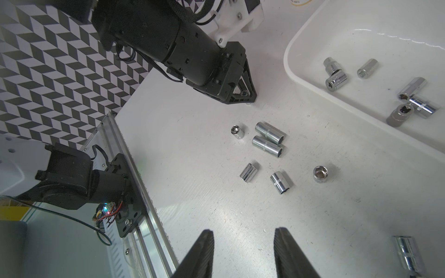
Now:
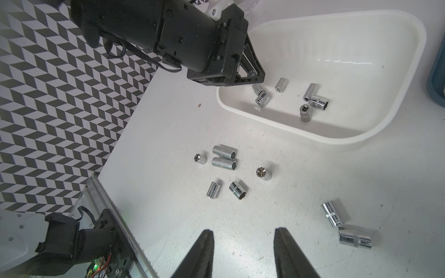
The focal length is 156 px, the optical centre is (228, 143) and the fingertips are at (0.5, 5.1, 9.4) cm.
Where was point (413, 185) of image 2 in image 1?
out of view
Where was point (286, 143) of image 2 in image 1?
[355, 146]
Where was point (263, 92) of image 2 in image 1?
[341, 72]
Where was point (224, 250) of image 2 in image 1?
[249, 241]
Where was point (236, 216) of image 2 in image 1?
[271, 211]
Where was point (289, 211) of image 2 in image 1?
[343, 227]
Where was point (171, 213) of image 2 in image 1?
[191, 180]
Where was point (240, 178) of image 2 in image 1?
[283, 169]
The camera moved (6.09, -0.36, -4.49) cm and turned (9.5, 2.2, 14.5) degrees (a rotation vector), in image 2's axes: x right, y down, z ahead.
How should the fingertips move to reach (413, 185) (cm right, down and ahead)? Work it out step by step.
Same point in image 1: out of view, so can't triangulate
Estimated depth: about 16.3 cm
Right of the camera: about 19.4 cm
Down from the camera: about 4.1 cm
Offset = (right, down, depth) - fingertips = (19.4, 4.1, 16.3) - (0.5, 5.1, 9.4) = (18.9, -1.0, 6.9) cm
Between the fingers? no
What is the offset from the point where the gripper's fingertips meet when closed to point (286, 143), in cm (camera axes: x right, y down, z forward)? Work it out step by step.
Same point in image 1: (355, 146)
Lens distortion: small
With the camera's turn undone = (355, 146) rotated by (-9.5, -2.2, -14.5) degrees = (345, 141)
Shift in x = 345 - 286 = 59 px
Pixels from centre = 345 - 228 = 117 px
Depth = (focal length * move right - pixels from centre * move ahead) / shift = (156 * 6.09 - 117 * (-4.49)) / 59 = (950.04 - (-525.33)) / 59 = 1475.37 / 59 = 25.0 cm
Right of the camera: about 9.2 cm
Down from the camera: about 0.1 cm
Offset = (right, down, depth) - fingertips = (9.2, 0.1, 25.0) - (0.5, 5.1, 9.4) = (8.7, -5.0, 15.6) cm
Between the fingers? no
